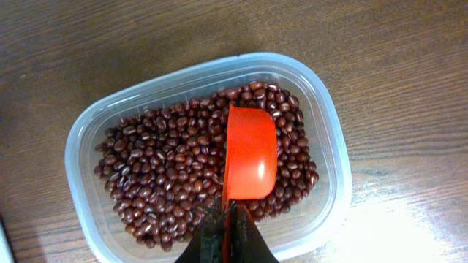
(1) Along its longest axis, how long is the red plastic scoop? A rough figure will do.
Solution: 5 cm
